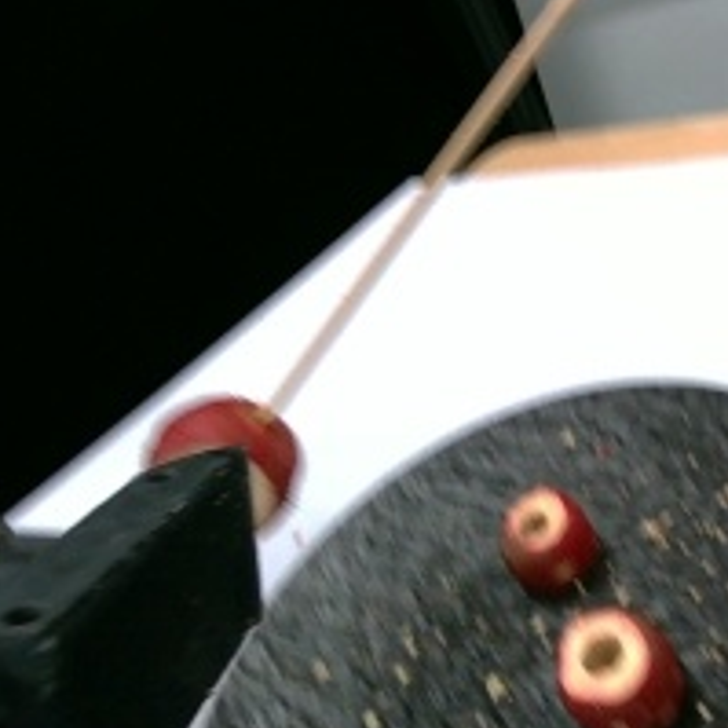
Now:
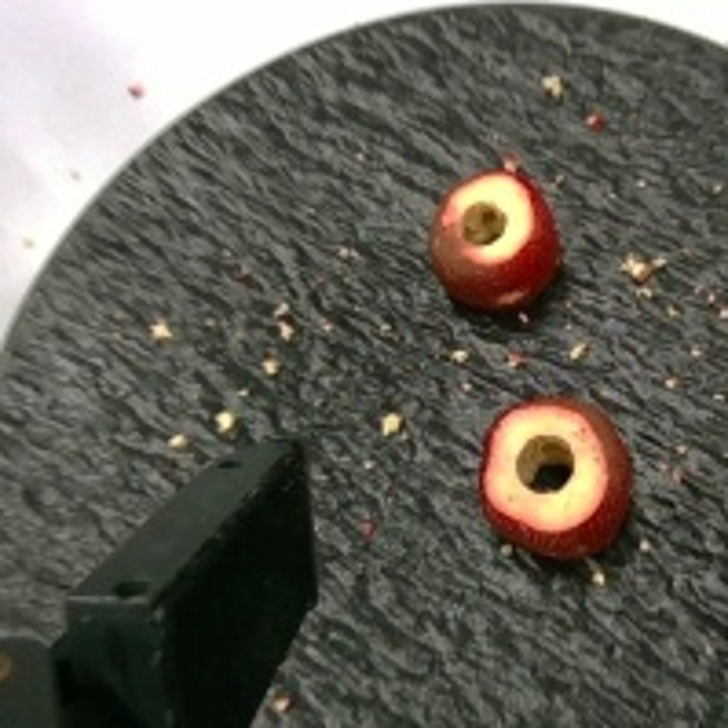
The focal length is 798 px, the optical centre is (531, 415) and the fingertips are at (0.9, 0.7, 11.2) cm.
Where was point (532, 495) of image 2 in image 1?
[596, 680]
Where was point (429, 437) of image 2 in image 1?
[527, 689]
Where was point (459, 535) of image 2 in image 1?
out of view
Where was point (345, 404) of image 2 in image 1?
[461, 686]
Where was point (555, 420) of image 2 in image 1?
[603, 622]
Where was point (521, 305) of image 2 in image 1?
[574, 574]
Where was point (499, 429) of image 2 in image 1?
[564, 642]
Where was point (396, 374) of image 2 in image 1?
[495, 653]
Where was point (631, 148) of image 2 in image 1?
[630, 460]
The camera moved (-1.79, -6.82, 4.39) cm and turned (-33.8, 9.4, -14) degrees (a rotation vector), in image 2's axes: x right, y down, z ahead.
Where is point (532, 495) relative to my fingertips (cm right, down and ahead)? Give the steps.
Same point in image 1: (596, 680)
Lens distortion: small
With the camera's turn undone = (596, 680) rotated by (33.8, -9.4, 14) degrees = (456, 190)
Shift in y = 190 - 495 = -305 px
Pixels from centre = 190 - 415 = -225 px
Depth = (focal length × move down - pixels from centre × move ahead) / shift = (798 × (-6.82) - (-225) × 4.39) / (-305) = (-5442.36 - (-987.75)) / (-305) = -4454.61 / (-305) = 14.6 cm
Right of the camera = (x - centre x) × depth / focal length = (532 - 531) × 14.6 / 798 = 0.0 cm
Down from the camera = (y - centre y) × depth / focal length = (495 - 415) × 14.6 / 798 = 1.5 cm
From the fingertips = (right, down, depth) - fingertips = (0.0, 1.5, 14.6) - (0.9, 0.7, 11.2) = (-0.9, 0.8, 3.4) cm
Between the fingers? no
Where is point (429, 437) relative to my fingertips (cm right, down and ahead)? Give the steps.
Same point in image 1: (527, 689)
Lens distortion: small
With the camera's turn undone = (527, 689) rotated by (33.8, -9.4, 14) degrees = (386, 182)
Shift in y = 182 - 437 = -255 px
Pixels from centre = 182 - 415 = -233 px
Depth = (focal length × move down - pixels from centre × move ahead) / shift = (798 × (-6.82) - (-233) × 4.39) / (-255) = (-5442.36 - (-1022.87)) / (-255) = -4419.49 / (-255) = 17.3 cm
Right of the camera = (x - centre x) × depth / focal length = (429 - 531) × 17.3 / 798 = -2.2 cm
Down from the camera = (y - centre y) × depth / focal length = (437 - 415) × 17.3 / 798 = 0.5 cm
From the fingertips = (right, down, depth) - fingertips = (-2.2, 0.5, 17.3) - (0.9, 0.7, 11.2) = (-3.1, -0.2, 6.1) cm
Between the fingers? no
